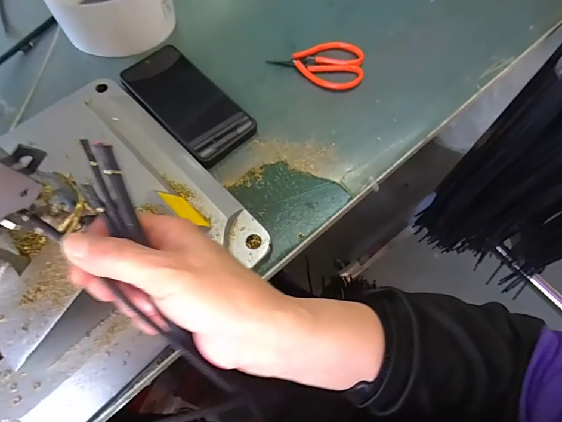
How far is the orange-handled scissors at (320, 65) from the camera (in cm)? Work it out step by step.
Edge pixels: (266, 61), (363, 61)
Physical size parallel to the image plane ~ 11.7 cm
Size in pixels = 363 - 266 = 97 px
Focal length ~ 350 px
Depth = focal length * physical size / size in pixels = 350 * 11.7 / 97 = 42.2 cm
